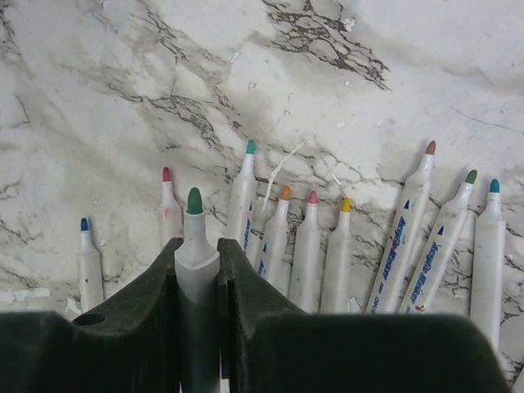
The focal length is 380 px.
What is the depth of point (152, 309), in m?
0.079
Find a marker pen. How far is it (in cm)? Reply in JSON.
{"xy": [450, 220], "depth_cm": 18.4}
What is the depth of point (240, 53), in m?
0.194
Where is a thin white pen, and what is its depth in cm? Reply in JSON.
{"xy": [338, 264], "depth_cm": 19.3}
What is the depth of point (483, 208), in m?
0.190
